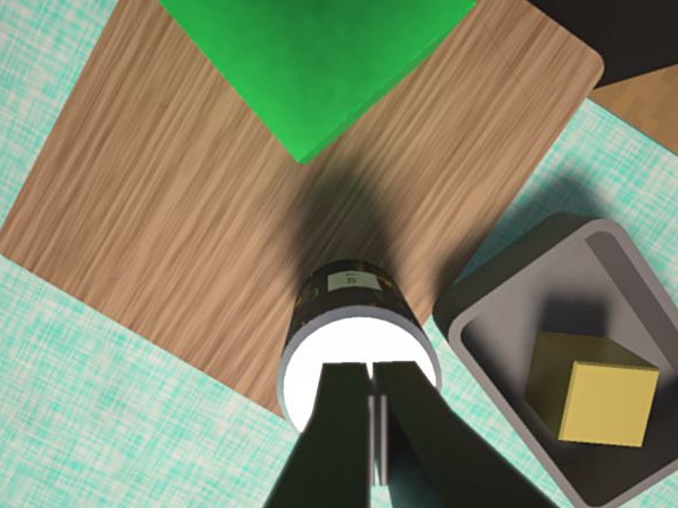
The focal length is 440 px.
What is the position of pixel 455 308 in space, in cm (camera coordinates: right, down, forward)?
(7.0, 3.3, 27.0)

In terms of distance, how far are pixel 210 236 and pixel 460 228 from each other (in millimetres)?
166

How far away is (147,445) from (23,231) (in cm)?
17.2

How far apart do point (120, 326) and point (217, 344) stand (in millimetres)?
67

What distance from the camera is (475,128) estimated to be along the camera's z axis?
0.28m

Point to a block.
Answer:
(590,388)

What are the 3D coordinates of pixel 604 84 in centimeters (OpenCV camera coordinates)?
(55.1, -35.1, 92.4)

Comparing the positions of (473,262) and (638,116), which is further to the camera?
(638,116)

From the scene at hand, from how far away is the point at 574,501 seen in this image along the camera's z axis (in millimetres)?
285

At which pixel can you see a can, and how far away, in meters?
[346, 330], 0.189 meters

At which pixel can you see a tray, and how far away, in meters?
(583, 305), 0.302 meters

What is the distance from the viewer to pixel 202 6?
0.609 ft

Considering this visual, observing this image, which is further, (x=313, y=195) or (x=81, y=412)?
(x=81, y=412)

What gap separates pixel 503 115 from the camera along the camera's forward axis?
0.28 meters

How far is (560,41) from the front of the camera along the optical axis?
27.2 centimetres

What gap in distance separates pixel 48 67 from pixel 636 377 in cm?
39.7

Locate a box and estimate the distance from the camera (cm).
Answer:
(313, 41), 18.9 cm

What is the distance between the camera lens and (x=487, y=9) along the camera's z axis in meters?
0.27

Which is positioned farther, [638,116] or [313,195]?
[638,116]

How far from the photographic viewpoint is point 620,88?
1.09 meters

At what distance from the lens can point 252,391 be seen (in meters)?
0.31
